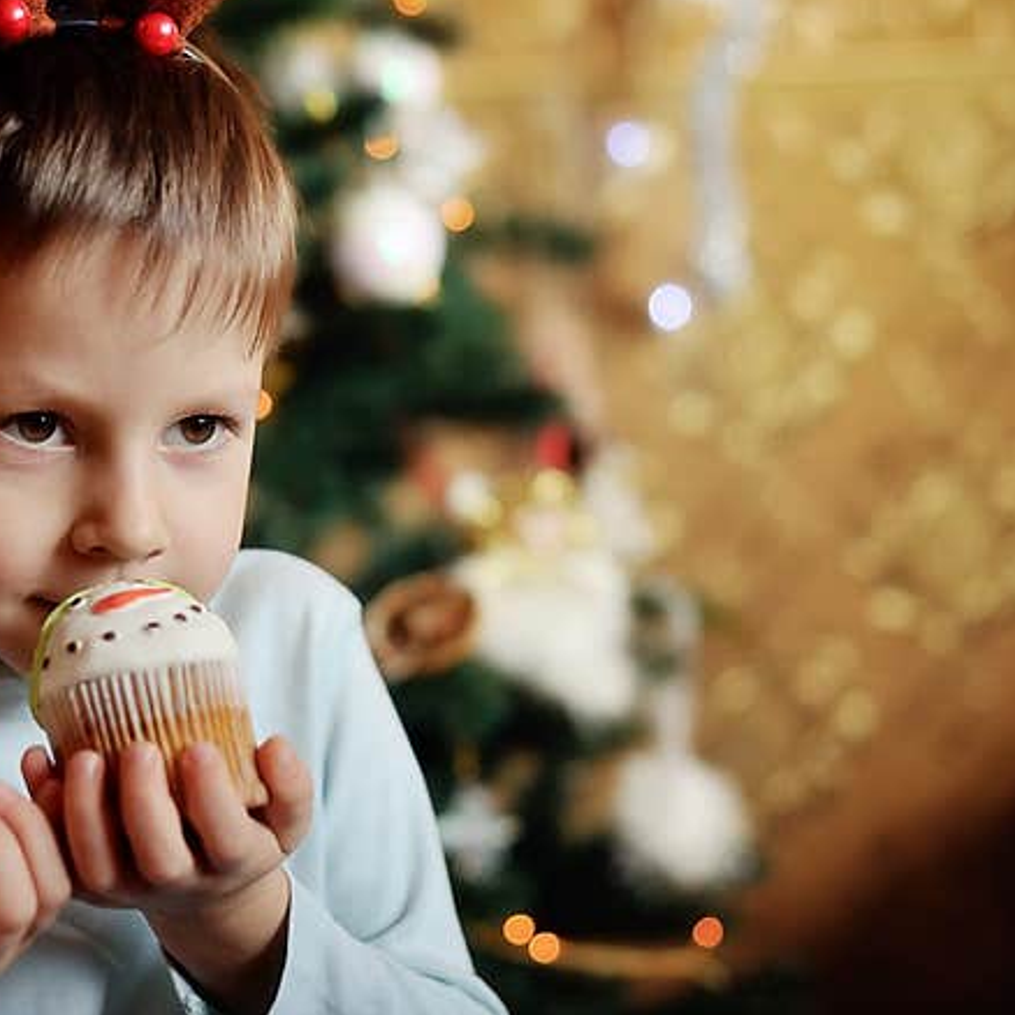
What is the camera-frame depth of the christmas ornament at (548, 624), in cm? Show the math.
Opposite edges: (472, 636), (632, 635)
True size across the view ~ 15.5 cm
Apparent size = sqrt((632 - 472)**2 + (636 - 635)**2) = 160 px
Focal length ~ 2050 px
Depth = focal length * true size / apparent size = 2050 * 15.5 / 160 = 198.6 cm
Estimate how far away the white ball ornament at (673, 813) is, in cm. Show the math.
Opposite edges: (681, 751), (681, 894)
True size across the view ~ 14.6 cm
Apparent size = 894 - 751 = 143 px
Depth = focal length * true size / apparent size = 2050 * 14.6 / 143 = 209.3 cm
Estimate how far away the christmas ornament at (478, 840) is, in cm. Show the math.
Opposite edges: (478, 783), (478, 885)
True size across the view ~ 9.8 cm
Apparent size = 885 - 783 = 102 px
Depth = focal length * true size / apparent size = 2050 * 9.8 / 102 = 197.0 cm
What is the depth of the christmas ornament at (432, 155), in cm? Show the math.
Opposite edges: (438, 107), (438, 204)
True size across the view ~ 10.1 cm
Apparent size = 204 - 107 = 97 px
Depth = focal length * true size / apparent size = 2050 * 10.1 / 97 = 213.5 cm
